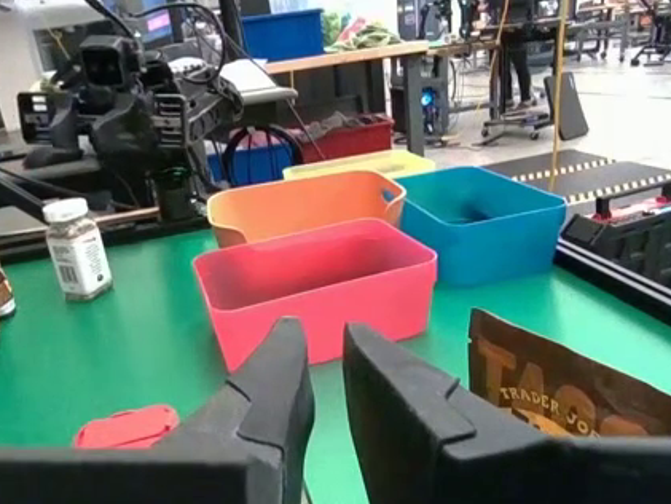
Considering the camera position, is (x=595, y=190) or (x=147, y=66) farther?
(x=595, y=190)

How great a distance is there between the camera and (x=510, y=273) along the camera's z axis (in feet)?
1.663

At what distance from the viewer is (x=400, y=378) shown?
0.079 metres

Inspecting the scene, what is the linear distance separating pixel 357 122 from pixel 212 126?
2.186 m

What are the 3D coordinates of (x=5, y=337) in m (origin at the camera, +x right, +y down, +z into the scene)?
(-0.328, 0.085, 0.480)

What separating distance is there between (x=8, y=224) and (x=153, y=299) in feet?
1.456

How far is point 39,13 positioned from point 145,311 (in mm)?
4228

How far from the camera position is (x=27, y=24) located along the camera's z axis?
3686 mm

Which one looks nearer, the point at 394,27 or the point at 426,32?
the point at 394,27

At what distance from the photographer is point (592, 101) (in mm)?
5400

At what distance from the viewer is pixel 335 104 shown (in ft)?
11.013

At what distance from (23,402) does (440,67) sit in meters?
4.331

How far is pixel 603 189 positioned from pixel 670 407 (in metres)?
3.573

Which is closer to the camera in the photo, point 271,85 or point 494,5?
point 271,85

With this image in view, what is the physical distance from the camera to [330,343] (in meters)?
0.400

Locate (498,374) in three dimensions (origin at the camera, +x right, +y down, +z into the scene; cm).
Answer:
(6.6, 5.0, 22.3)

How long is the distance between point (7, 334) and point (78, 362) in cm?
12.4

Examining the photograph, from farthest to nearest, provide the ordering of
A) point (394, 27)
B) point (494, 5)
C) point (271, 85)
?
point (494, 5) → point (394, 27) → point (271, 85)

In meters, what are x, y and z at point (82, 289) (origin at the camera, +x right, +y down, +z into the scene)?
(-0.275, 0.041, 0.533)

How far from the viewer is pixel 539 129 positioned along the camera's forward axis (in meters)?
4.906

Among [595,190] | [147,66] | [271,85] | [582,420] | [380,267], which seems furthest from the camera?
[595,190]

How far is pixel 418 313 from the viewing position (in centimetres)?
42.4

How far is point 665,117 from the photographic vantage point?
4625 millimetres
